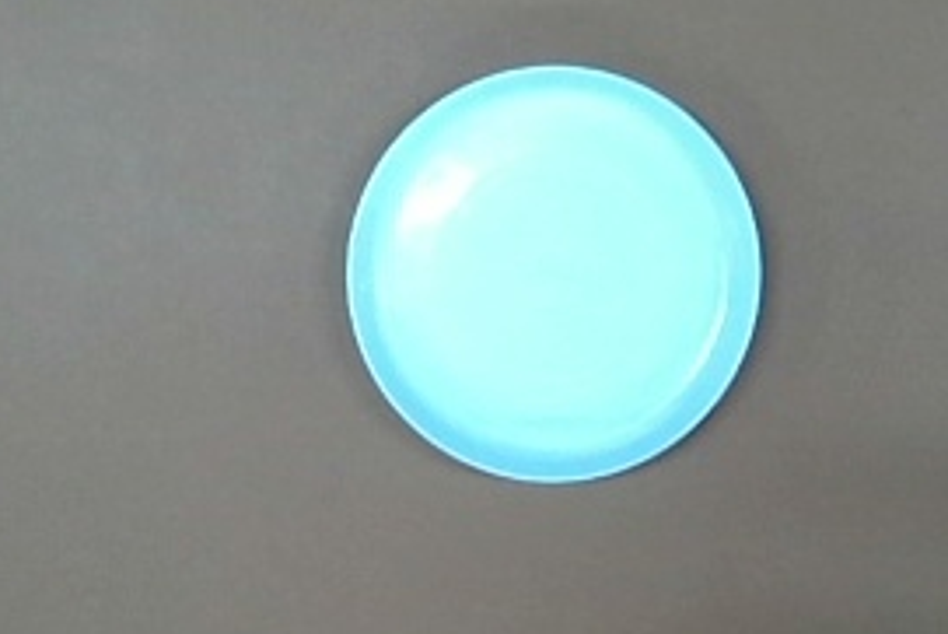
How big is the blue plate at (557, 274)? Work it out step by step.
Actual size ≈ 18.7 cm
Edge pixels: (348, 274), (764, 274)
Apparent size = 764 − 348 = 416 px
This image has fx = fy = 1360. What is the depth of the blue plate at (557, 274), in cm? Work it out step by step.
Distance = focal length × actual size ÷ apparent size = 1360 × 18.7 ÷ 416 = 61.1 cm
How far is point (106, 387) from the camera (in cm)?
64.1
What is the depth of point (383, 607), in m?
0.647
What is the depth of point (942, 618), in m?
0.636
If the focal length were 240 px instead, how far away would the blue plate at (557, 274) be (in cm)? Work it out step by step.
Distance = focal length × actual size ÷ apparent size = 240 × 18.7 ÷ 416 = 10.8 cm
